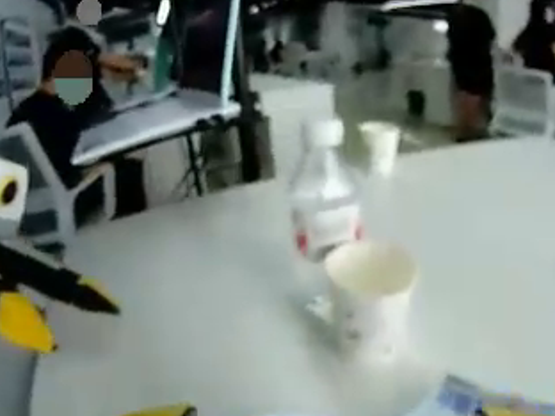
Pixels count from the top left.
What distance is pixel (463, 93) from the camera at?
3.13m
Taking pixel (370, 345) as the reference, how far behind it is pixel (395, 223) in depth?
0.23m
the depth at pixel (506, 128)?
2.34m
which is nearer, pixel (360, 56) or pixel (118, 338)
pixel (118, 338)
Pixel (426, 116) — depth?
4.31m
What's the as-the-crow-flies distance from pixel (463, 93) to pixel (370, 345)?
3.52m
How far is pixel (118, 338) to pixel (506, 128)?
2.80m
